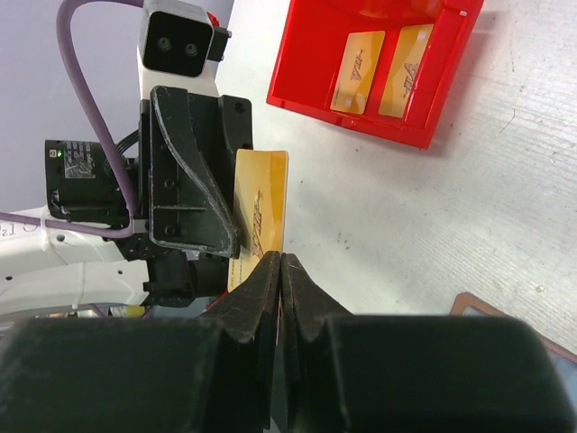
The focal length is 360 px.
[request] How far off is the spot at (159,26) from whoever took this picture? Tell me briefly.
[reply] From the lens, the spot at (159,26) is about 0.222m away.
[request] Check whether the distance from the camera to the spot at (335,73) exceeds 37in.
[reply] no
